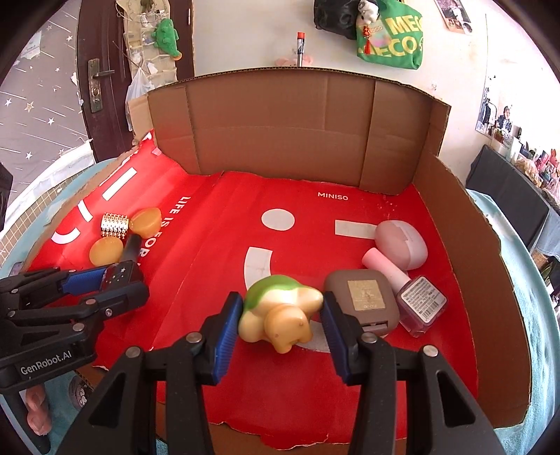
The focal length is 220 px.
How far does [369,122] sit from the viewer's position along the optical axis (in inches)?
7.33

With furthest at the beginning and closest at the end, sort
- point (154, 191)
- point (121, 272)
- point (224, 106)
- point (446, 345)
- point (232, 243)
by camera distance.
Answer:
1. point (154, 191)
2. point (224, 106)
3. point (232, 243)
4. point (121, 272)
5. point (446, 345)

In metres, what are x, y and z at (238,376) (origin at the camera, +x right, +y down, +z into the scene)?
(-0.025, 0.078, 0.107)

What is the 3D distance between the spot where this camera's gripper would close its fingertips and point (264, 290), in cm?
2.7

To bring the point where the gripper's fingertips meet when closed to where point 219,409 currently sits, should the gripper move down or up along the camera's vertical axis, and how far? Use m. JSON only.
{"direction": "down", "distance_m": 0.057}

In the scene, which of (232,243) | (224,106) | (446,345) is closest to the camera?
(446,345)

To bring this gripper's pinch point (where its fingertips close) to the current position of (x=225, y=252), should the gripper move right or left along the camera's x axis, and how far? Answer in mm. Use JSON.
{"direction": "left", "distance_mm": 47}

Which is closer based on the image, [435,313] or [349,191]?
[435,313]

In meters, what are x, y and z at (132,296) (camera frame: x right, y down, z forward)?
(-0.101, 0.036, 0.118)

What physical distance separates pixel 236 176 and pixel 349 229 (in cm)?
15.0

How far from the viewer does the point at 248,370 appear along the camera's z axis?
0.362 feet

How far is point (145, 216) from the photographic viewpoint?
18.5 centimetres

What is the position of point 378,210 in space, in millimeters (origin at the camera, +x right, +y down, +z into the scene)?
(109, -37, 220)

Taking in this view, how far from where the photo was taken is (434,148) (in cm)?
16.5

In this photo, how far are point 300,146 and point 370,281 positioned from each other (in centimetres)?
16.7

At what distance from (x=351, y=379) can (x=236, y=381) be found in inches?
2.86

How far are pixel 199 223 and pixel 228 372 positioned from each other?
13.9cm

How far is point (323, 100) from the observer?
182 mm

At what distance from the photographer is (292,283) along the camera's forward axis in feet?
0.371

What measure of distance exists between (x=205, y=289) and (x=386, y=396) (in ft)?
0.441

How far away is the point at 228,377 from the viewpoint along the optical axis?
10.6 cm

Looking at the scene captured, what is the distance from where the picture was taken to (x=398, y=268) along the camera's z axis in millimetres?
148

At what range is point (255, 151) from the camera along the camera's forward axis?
9.44 inches

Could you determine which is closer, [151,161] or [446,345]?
[446,345]

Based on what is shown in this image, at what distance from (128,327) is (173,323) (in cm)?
3.9

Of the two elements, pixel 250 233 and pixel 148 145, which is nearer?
pixel 250 233

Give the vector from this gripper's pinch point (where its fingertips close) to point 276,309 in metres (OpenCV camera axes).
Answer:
(-0.003, -0.004, -0.028)
